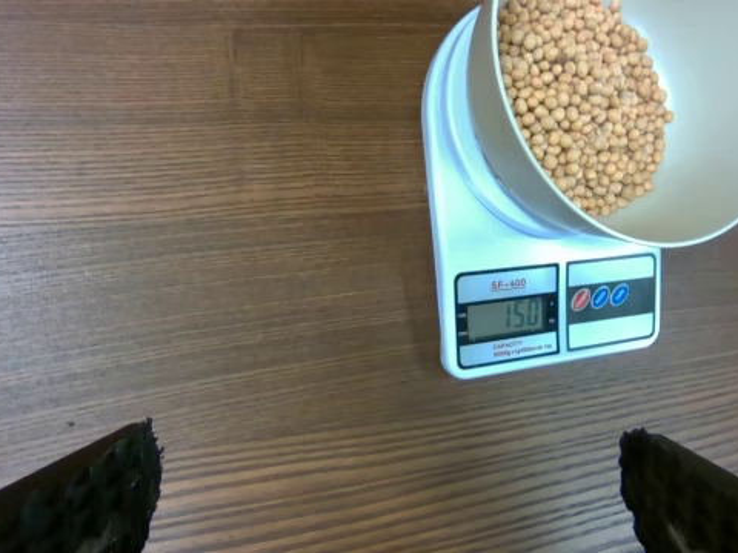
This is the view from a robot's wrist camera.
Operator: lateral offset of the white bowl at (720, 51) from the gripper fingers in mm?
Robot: Looks like 170 mm to the right.
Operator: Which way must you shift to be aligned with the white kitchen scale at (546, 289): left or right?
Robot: It's right for the white kitchen scale at (546, 289).
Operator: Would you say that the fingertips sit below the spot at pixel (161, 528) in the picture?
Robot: No.
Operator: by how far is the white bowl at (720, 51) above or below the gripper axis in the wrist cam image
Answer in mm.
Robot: Offset is 65 mm up.
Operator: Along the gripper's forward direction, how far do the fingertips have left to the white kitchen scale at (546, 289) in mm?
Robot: I'd say 190 mm.
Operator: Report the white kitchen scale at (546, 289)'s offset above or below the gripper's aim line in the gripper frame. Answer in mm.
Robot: It's 63 mm down in the gripper's frame.
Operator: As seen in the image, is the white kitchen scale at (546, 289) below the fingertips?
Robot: No.
